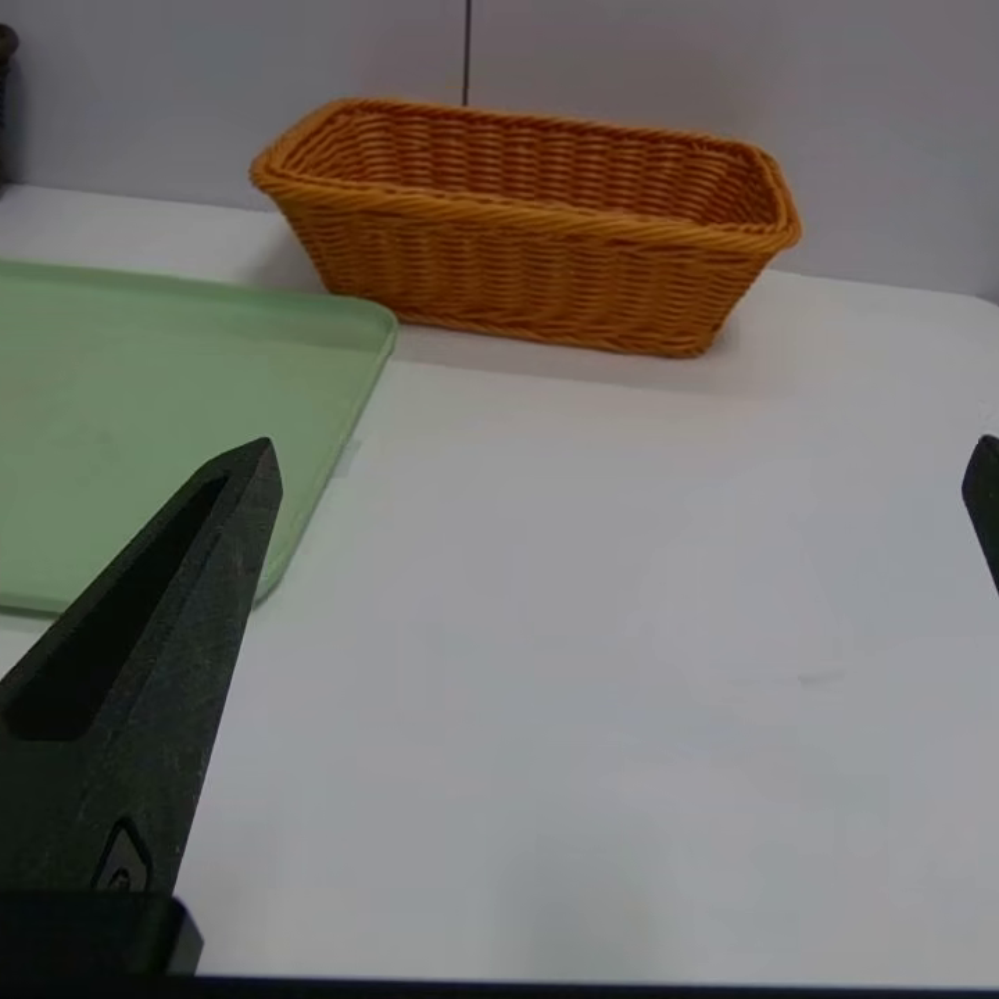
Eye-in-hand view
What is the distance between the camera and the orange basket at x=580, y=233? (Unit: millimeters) 450 mm.
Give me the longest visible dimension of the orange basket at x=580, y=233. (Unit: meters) 0.255 m.
